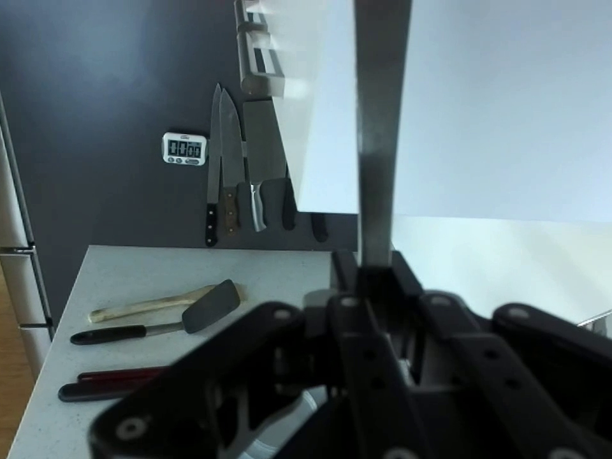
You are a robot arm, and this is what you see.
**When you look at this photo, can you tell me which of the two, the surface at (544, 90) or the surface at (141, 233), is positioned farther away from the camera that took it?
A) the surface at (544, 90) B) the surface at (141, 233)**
B)

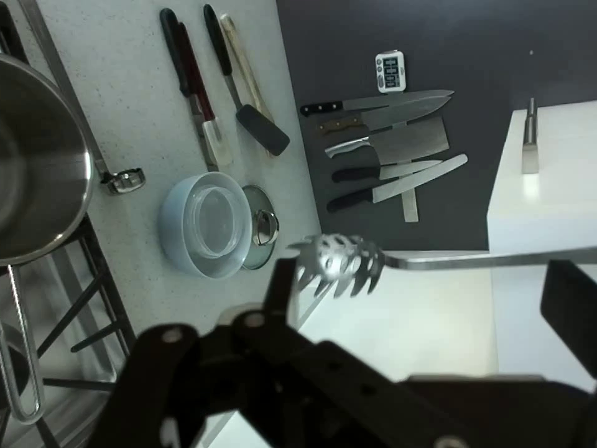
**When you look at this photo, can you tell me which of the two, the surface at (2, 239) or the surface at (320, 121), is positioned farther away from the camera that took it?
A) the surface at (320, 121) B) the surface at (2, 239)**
A)

